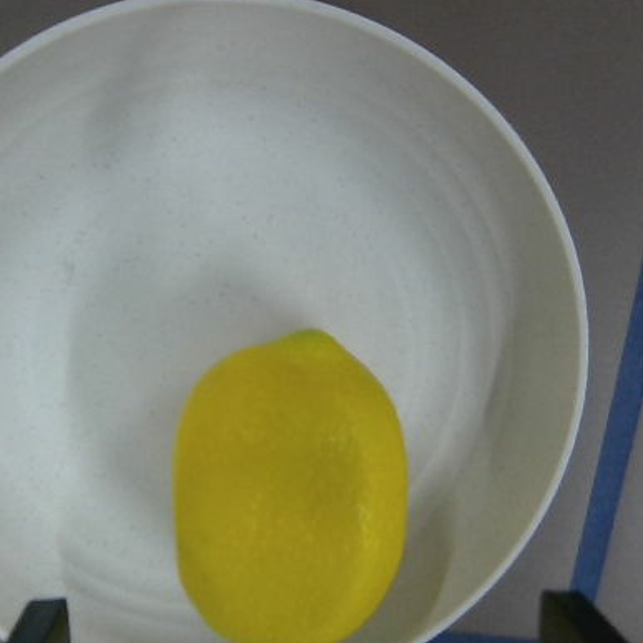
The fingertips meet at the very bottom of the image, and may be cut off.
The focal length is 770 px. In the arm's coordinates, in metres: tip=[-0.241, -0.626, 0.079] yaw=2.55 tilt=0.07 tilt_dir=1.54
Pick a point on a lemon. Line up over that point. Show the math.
Lemon: at (288, 492)
Spot straight below the gripper: (289, 562)
Gap right in the picture ≈ 0.000 m
Gap up in the picture ≈ 0.017 m
Picture right, in the arm's axes = (cos(yaw), sin(yaw)) = (cos(2.55), sin(2.55)) = (-0.830, 0.558)
Picture up, in the arm's axes = (-sin(yaw), cos(yaw)) = (-0.558, -0.830)
Move = gap right × picture right + gap up × picture up = 0.000 × (-0.830, 0.558) + 0.017 × (-0.558, -0.830) = (-0.009, -0.014) m
Target = tip + move = (-0.241, -0.626) + (-0.009, -0.014) = (-0.250, -0.640) m
Length of the move = √((-0.009)² + (-0.014)²) = 0.017 m
Already lined up (within 0.02 m)? 0.017 < 0.02, so yes
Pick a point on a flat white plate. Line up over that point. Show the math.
Flat white plate: at (40, 266)
Spot straight below the gripper: (289, 562)
Gap right in the picture ≈ -0.065 m
Gap up in the picture ≈ 0.068 m
Picture right, in the arm's axes = (cos(yaw), sin(yaw)) = (cos(2.55), sin(2.55)) = (-0.830, 0.558)
Picture up, in the arm's axes = (-sin(yaw), cos(yaw)) = (-0.558, -0.830)
Move = gap right × picture right + gap up × picture up = -0.065 × (-0.830, 0.558) + 0.068 × (-0.558, -0.830) = (0.016, -0.093) m
Target = tip + move = (-0.241, -0.626) + (0.016, -0.093) = (-0.225, -0.719) m
Length of the move = √(0.016² + (-0.093)²) = 0.094 m
Already lined up (within 0.02 m)? 0.094 ≥ 0.02, so no
